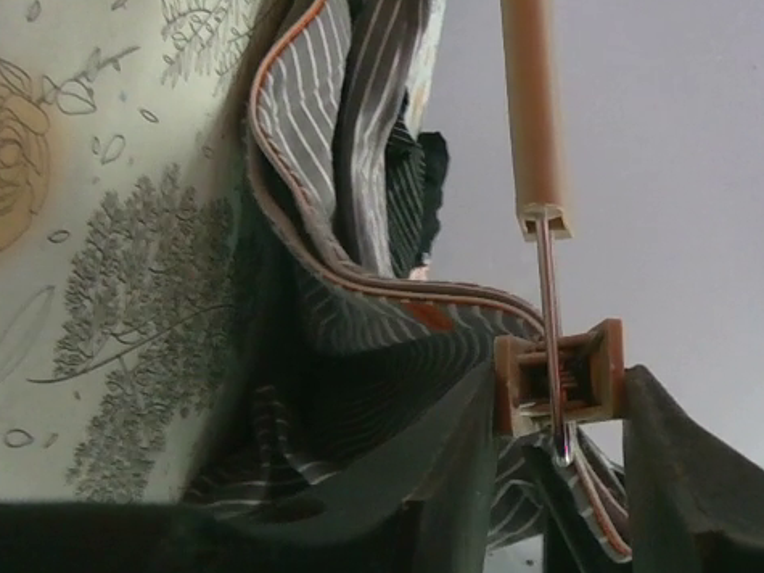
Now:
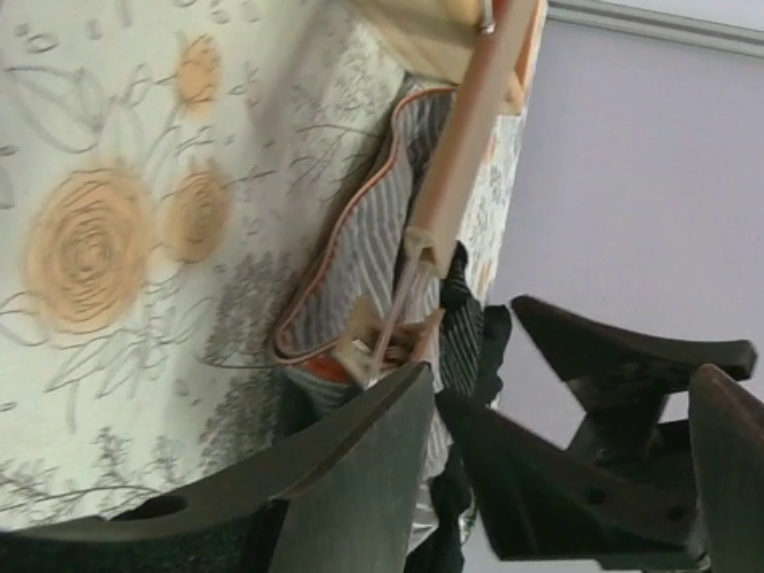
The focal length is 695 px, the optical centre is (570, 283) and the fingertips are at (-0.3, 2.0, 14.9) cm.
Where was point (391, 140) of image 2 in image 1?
out of view
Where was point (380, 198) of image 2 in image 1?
[305, 57]
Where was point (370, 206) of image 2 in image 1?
[292, 70]
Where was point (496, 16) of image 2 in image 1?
out of view
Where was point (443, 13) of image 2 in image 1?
out of view
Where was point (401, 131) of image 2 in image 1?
out of view
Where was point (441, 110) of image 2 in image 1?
out of view
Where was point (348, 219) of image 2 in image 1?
[262, 94]
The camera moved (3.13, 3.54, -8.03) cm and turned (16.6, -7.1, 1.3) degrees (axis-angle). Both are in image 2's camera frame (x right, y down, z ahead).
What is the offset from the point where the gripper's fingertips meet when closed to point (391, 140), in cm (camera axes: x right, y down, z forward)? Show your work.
Same point in image 1: out of view, so can't triangulate
Estimated depth ≈ 33.4 cm
Right of the camera = (x − centre x) × depth / focal length = (391 − 570) × 33.4 / 695 = -8.6 cm
Down from the camera = (y − centre y) × depth / focal length = (140 − 283) × 33.4 / 695 = -6.9 cm
From the fingertips = (right, down, depth) − fingertips = (-8.6, -6.9, 33.4) − (-0.3, 2.0, 14.9) = (-8.3, -8.9, 18.5) cm
Would the fingertips close on that exact spot? no
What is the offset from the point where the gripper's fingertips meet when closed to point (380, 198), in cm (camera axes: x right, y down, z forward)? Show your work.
Same point in image 1: (305, 57)
Lens distortion: small
Without the rotation = (305, 57) rotated by (-16.6, 7.1, -1.3) degrees = (408, 275)
Disparity in y = 275 − 198 = 77 px
Pixels from centre = 275 − 283 = -8 px
Depth = (focal length × move down − pixels from centre × move ahead) / disparity = (695 × 3.54 − (-8) × (-8.03)) / 77 = (2460.3 − 64.24) / 77 = 2396.06 / 77 = 31.1 cm
Right of the camera = (x − centre x) × depth / focal length = (380 − 570) × 31.1 / 695 = -8.5 cm
Down from the camera = (y − centre y) × depth / focal length = (198 − 283) × 31.1 / 695 = -3.8 cm
From the fingertips = (right, down, depth) − fingertips = (-8.5, -3.8, 31.1) − (-0.3, 2.0, 14.9) = (-8.2, -5.8, 16.2) cm
Would the fingertips close on that exact spot? no
